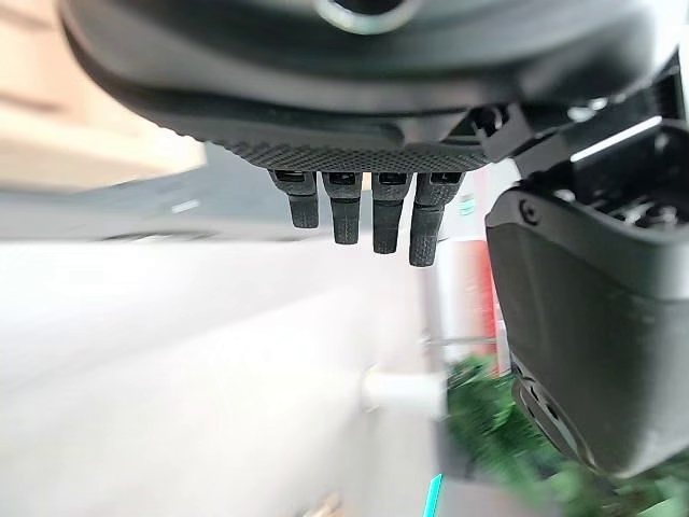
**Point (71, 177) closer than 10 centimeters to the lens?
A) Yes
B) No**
B

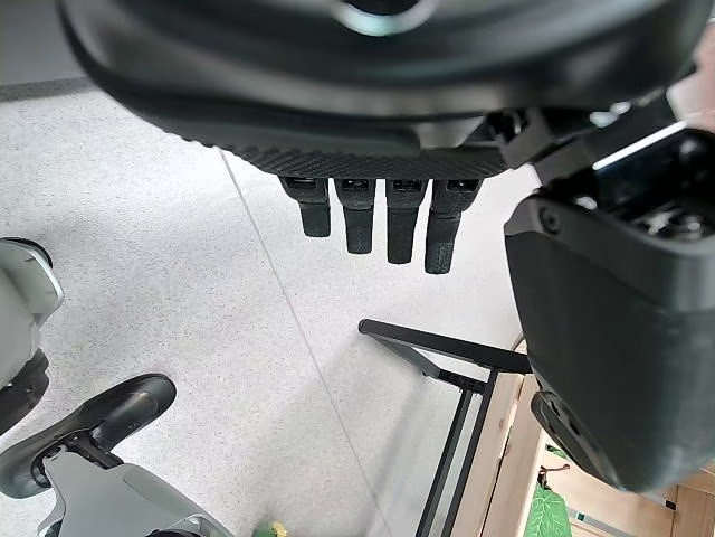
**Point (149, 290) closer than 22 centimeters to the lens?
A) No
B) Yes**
A

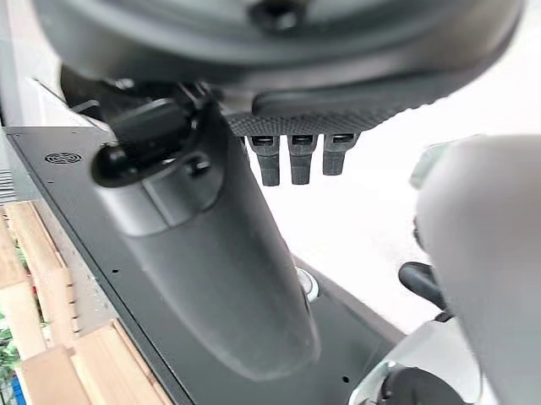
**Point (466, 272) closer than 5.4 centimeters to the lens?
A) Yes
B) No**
B

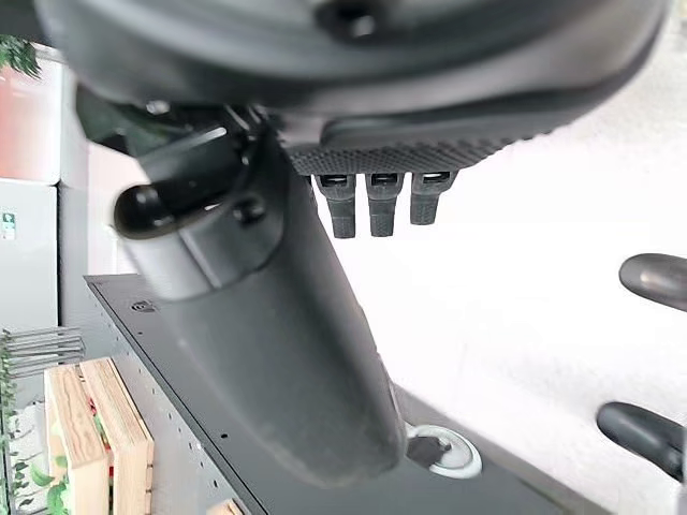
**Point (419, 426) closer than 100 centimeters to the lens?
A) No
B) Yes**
B

